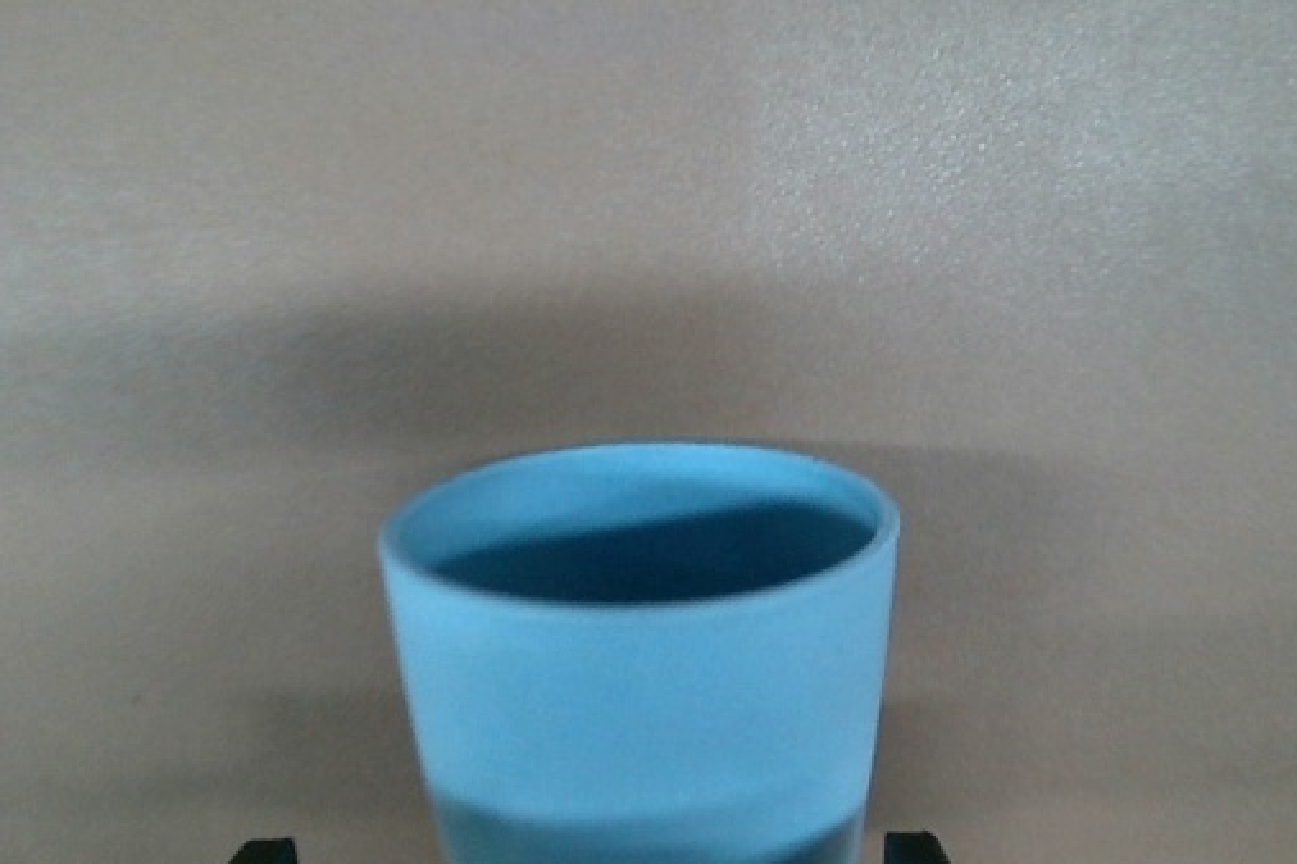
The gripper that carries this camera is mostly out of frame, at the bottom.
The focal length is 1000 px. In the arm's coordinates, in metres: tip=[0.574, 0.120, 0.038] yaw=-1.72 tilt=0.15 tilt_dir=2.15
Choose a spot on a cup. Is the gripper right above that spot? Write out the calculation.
Cup: pixel (639, 721)
Where the gripper would land: (594, 857)
Error right in the picture ≈ 0.011 m
Error up in the picture ≈ 0.035 m
Picture right, in the arm's axes = (cos(yaw), sin(yaw)) = (cos(-1.72), sin(-1.72)) = (-0.149, -0.989)
Picture up, in the arm's axes = (-sin(yaw), cos(yaw)) = (0.989, -0.149)
Move = error right * picture right + error up * picture up = 0.011 * (-0.149, -0.989) + 0.035 * (0.989, -0.149) = (0.033, -0.016) m
New position = tip + move = (0.574, 0.120) + (0.033, -0.016) = (0.607, 0.104) m
Distance to move = sqrt(0.033^2 + (-0.016)^2) = 0.037 m
Lined up (within 0.02 m)? 0.037 >= 0.02, so no
